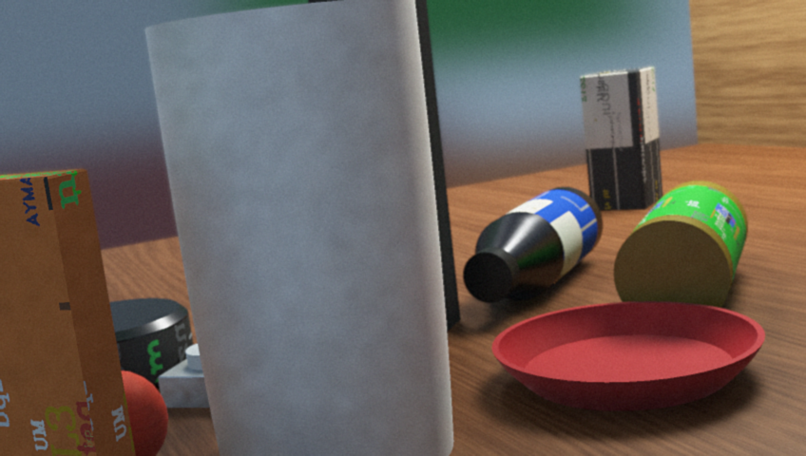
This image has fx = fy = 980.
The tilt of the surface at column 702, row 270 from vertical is 0 deg.
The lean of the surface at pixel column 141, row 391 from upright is 41 deg.
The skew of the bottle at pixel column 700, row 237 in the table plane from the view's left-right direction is 67 deg.
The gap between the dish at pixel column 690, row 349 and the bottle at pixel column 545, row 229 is 5.2 cm.
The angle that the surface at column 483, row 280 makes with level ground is 90 deg.
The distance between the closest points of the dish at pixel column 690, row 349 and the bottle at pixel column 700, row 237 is 0.8 cm.
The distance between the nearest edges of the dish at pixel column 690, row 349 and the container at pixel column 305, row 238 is 3.3 cm.
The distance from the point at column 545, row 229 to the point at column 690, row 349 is 14.7 cm.
